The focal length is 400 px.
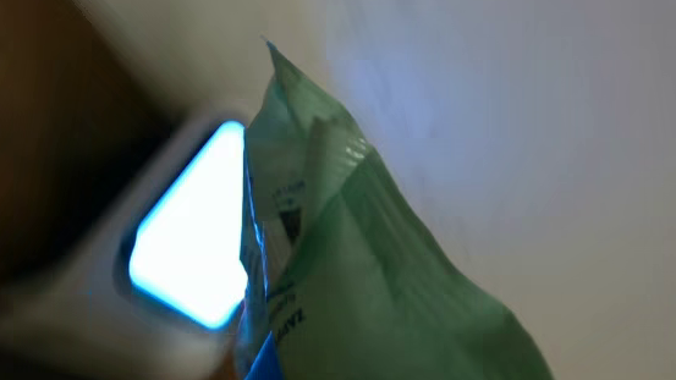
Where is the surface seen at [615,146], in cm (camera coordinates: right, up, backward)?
(14.2, 2.2, -20.7)

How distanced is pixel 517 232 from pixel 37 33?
11.55 inches

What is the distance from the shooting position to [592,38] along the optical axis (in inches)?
7.08

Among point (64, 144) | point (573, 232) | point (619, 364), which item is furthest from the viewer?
point (619, 364)

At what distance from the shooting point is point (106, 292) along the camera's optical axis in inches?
6.54

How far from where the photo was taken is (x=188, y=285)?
180mm

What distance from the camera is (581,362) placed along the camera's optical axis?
309 mm

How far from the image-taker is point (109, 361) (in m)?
0.201

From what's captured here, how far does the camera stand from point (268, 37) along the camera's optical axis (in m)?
0.224

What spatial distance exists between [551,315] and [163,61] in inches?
12.68

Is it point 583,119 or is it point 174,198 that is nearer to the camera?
point 174,198

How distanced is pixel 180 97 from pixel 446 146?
17.4 centimetres

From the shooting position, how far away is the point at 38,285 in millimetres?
178

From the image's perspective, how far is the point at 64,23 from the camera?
0.204m

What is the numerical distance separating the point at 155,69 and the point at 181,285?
0.146 metres

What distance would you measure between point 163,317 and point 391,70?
0.558 feet

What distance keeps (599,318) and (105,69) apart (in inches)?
14.24

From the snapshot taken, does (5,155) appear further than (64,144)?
No

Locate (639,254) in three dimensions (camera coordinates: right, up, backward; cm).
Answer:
(18.6, -4.0, -24.8)

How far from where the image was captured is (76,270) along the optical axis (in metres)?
0.155

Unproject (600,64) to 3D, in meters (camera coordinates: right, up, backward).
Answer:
(0.119, 0.057, -0.185)

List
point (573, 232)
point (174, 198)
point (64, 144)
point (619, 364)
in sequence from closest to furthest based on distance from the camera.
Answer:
point (174, 198) → point (64, 144) → point (573, 232) → point (619, 364)
